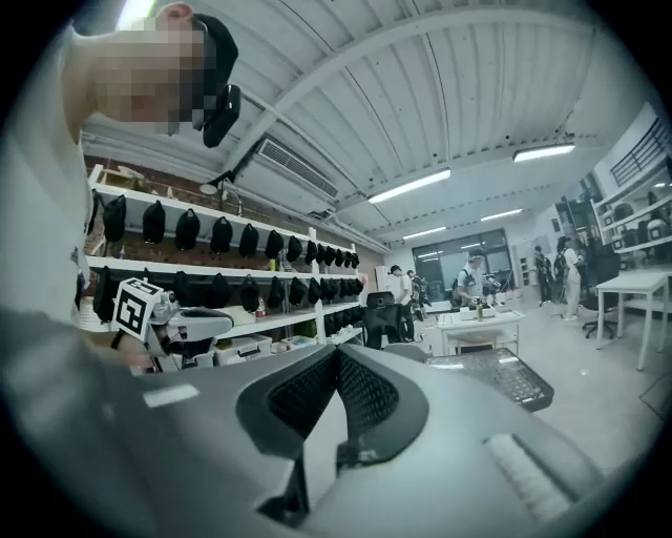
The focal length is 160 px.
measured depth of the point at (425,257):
470 cm
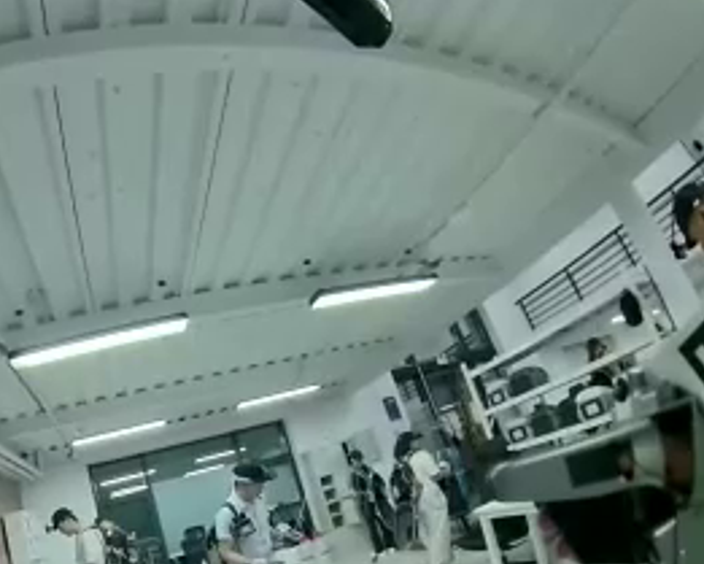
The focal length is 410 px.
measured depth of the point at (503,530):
306 cm
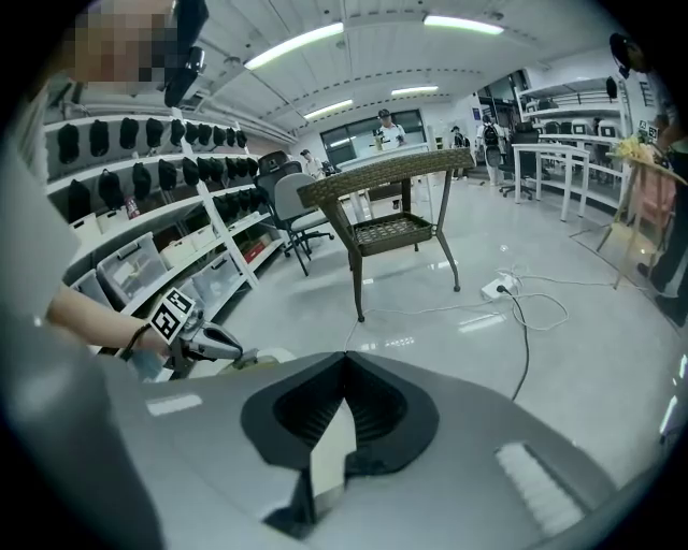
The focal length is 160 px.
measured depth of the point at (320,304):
103 cm
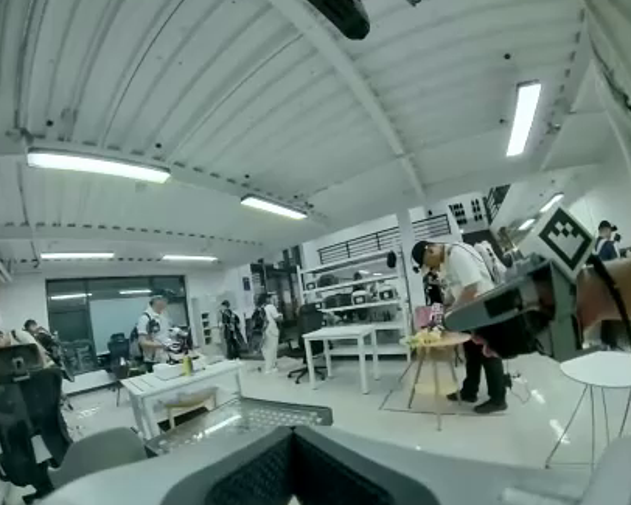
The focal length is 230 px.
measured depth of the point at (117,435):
51 cm
